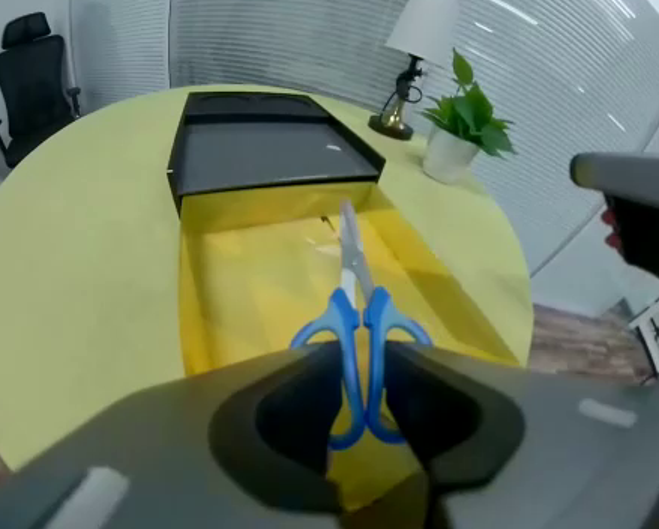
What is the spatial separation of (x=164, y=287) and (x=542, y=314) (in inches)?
78.18

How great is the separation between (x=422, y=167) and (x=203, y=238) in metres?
0.410

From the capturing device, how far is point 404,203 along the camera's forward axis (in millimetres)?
325

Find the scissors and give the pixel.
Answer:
(361, 331)

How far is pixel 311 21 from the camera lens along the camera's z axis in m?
0.508

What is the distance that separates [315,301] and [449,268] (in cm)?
17.2

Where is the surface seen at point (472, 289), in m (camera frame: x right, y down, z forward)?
(0.169, 0.034, 0.242)

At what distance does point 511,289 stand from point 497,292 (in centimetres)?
3.1

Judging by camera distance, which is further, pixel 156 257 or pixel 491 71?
pixel 491 71

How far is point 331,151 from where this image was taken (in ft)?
0.847

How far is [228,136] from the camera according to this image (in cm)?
23.7

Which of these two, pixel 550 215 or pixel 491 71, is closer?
pixel 491 71

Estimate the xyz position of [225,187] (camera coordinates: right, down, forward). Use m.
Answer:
(-0.091, -0.065, 0.182)

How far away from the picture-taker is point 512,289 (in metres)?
0.252

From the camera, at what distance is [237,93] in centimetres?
28.7

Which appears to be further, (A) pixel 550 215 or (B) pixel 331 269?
(A) pixel 550 215

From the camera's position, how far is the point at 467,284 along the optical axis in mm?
244

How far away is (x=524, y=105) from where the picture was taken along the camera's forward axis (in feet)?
1.669
